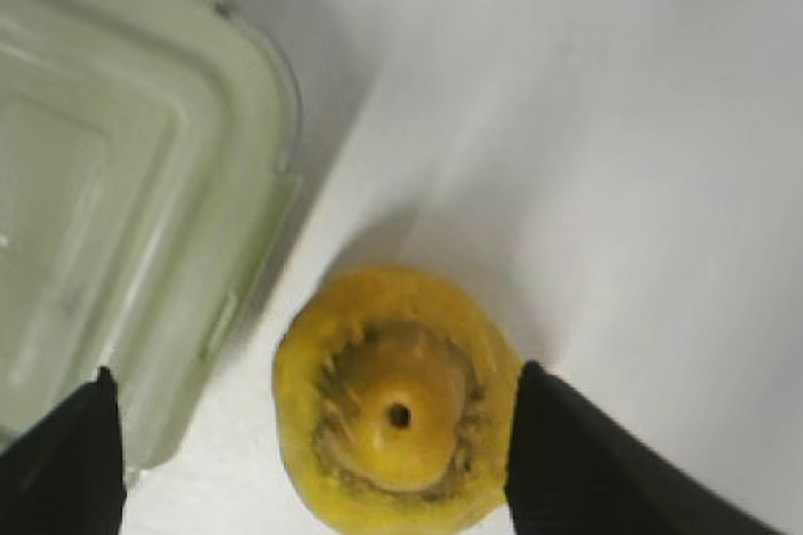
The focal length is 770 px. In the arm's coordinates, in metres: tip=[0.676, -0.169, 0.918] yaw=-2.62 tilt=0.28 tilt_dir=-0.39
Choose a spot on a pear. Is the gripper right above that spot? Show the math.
Pear: pixel (397, 399)
Spot straight below the gripper: (349, 340)
Error right in the image ≈ 0.012 m
Error up in the image ≈ -0.006 m
Image right, in the arm's axes = (cos(yaw), sin(yaw)) = (cos(-2.62), sin(-2.62)) = (-0.867, -0.498)
Image up, in the arm's axes = (-sin(yaw), cos(yaw)) = (0.498, -0.867)
Move = error right × image right + error up × image up = 0.012 × (-0.867, -0.498) + (-0.006) × (0.498, -0.867) = (-0.013, -0.001) m
Goal = tip + move = (0.676, -0.169) + (-0.013, -0.001) = (0.663, -0.170) m
Distance to move = √((-0.013)² + (-0.001)²) = 0.013 m
Lined up (within 0.02 m)? 0.013 < 0.02, so yes
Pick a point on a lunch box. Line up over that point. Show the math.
Lunch box: pixel (22, 234)
Spot straight below the gripper: (349, 340)
Error right in the image ≈ -0.077 m
Error up in the image ≈ 0.021 m
Image right, in the arm's axes = (cos(yaw), sin(yaw)) = (cos(-2.62), sin(-2.62)) = (-0.867, -0.498)
Image up, in the arm's axes = (-sin(yaw), cos(yaw)) = (0.498, -0.867)
Move = error right × image right + error up × image up = -0.077 × (-0.867, -0.498) + 0.021 × (0.498, -0.867) = (0.077, 0.020) m
Goal = tip + move = (0.676, -0.169) + (0.077, 0.020) = (0.753, -0.149) m
Distance to move = √(0.077² + 0.020²) = 0.080 m
Lined up already (within 0.02 m)? 0.080 ≥ 0.02, so no
